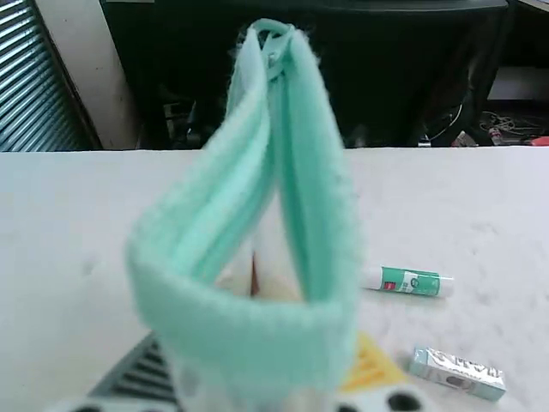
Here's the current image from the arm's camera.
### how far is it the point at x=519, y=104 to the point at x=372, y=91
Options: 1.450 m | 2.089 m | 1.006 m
2.089 m

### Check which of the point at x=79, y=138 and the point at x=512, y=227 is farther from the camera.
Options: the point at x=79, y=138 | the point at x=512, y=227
the point at x=79, y=138

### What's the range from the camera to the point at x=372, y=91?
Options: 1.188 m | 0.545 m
0.545 m

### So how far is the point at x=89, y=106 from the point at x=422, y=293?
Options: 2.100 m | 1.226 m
1.226 m

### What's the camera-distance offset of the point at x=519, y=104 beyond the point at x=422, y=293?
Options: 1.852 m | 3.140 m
1.852 m

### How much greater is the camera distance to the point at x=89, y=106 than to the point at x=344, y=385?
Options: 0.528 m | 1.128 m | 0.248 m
1.128 m

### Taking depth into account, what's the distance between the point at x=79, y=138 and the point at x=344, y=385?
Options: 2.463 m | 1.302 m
1.302 m

